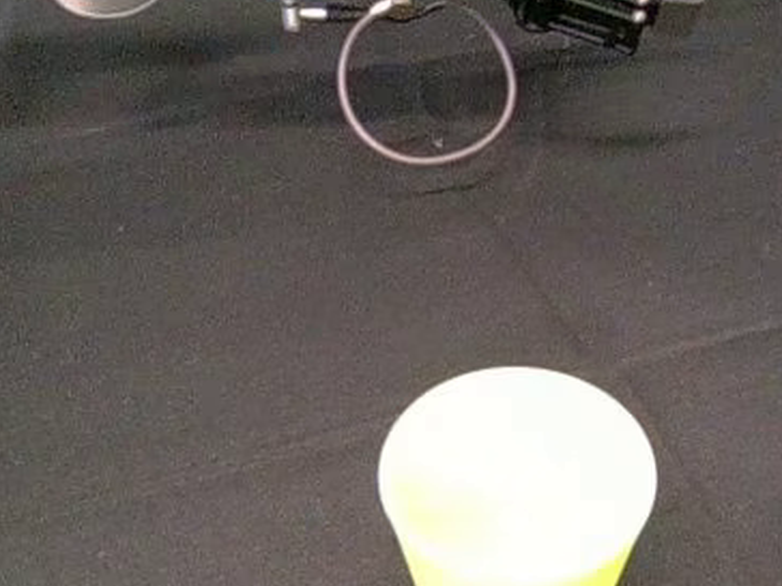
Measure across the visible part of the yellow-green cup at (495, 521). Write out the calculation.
Physical size: about 5.9 cm
Endpoints: (380, 467), (617, 578)
Apparent size = sqrt((617 - 380)^2 + (578 - 467)^2) = 262 px
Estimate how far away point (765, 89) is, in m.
0.476
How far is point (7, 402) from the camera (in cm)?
32.9
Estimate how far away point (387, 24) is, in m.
0.546
